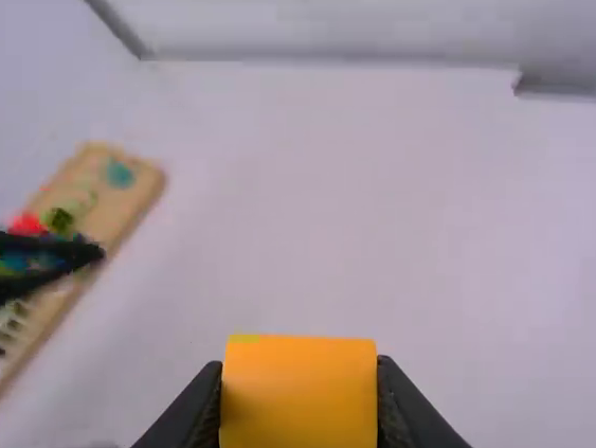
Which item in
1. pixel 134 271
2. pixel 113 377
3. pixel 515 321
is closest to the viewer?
pixel 515 321

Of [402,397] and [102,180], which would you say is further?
[102,180]

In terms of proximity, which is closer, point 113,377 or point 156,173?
point 113,377

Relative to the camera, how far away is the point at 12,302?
0.705ft

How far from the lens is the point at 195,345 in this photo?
1.133 feet

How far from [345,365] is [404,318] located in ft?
0.668

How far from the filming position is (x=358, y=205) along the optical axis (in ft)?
1.143

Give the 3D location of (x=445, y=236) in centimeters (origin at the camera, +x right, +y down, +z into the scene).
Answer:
(10.5, 0.9, 29.6)

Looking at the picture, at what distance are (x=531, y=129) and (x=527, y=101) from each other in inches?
1.29

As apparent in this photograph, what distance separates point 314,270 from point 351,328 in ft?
0.198

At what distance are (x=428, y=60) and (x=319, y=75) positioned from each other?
0.123m

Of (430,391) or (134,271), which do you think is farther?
(134,271)

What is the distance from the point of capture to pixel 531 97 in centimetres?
33.0

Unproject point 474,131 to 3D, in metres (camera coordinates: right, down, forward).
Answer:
(0.142, -0.074, 0.335)

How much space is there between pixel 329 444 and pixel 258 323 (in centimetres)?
25.4

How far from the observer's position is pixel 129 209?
19.94 inches

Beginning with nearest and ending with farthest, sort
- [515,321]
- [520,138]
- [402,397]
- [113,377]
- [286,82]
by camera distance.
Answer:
[402,397] < [515,321] < [520,138] < [113,377] < [286,82]

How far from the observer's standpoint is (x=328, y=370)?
8.4cm

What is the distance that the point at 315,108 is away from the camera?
17.70 inches

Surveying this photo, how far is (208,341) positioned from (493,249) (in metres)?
0.229

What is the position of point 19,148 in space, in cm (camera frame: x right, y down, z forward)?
(-47.7, -12.9, 70.1)

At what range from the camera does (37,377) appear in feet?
1.360

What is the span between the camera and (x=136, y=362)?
36.5 centimetres
